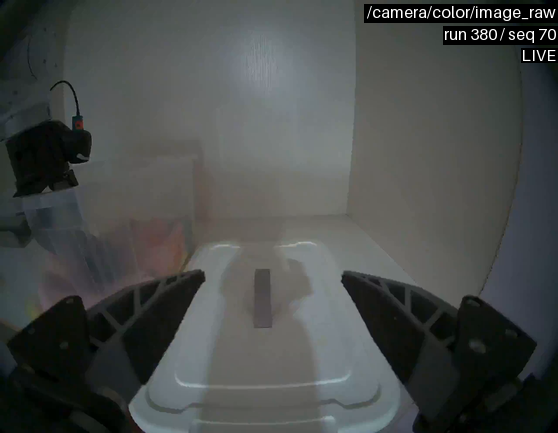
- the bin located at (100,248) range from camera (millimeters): 210
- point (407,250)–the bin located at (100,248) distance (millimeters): 507
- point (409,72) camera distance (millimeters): 354
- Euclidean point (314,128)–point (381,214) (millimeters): 330
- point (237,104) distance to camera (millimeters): 607
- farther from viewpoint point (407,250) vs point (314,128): point (314,128)
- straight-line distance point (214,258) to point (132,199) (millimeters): 240
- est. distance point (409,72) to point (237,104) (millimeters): 451
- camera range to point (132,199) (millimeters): 253
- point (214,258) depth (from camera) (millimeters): 457
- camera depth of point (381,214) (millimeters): 512
